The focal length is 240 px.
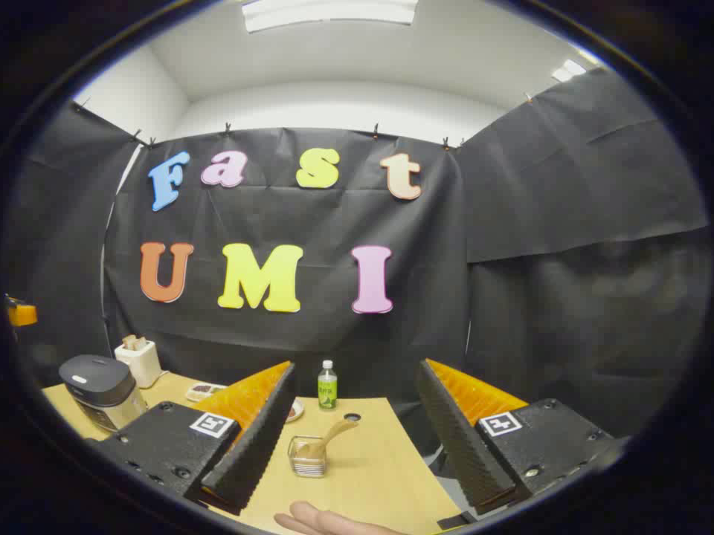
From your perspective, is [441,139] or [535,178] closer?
[535,178]

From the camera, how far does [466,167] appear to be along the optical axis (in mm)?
1023

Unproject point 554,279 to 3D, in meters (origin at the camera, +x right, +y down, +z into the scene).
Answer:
(0.632, 0.036, 0.572)

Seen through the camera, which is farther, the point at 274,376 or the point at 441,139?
the point at 441,139

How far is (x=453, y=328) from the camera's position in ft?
3.13

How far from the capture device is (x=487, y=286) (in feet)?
2.88

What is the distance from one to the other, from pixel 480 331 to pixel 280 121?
1.52 meters

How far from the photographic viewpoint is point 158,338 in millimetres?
738

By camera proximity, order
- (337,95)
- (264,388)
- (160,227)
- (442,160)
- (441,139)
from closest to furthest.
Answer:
(264,388)
(160,227)
(442,160)
(441,139)
(337,95)

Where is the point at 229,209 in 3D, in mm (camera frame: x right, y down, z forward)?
(-553, -292, 911)

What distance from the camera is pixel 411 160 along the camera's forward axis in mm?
1064

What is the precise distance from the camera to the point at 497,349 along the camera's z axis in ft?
2.50

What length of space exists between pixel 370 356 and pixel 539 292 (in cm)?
70.7

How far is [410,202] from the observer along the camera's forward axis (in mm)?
1027

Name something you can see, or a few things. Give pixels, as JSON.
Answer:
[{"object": "small clear container", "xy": [308, 455]}, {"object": "cooker", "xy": [100, 391]}, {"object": "wooden spoon", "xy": [333, 432]}]

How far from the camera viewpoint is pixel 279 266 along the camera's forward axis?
3.027 ft

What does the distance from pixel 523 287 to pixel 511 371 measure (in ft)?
1.16

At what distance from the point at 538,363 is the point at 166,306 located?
57.42 inches
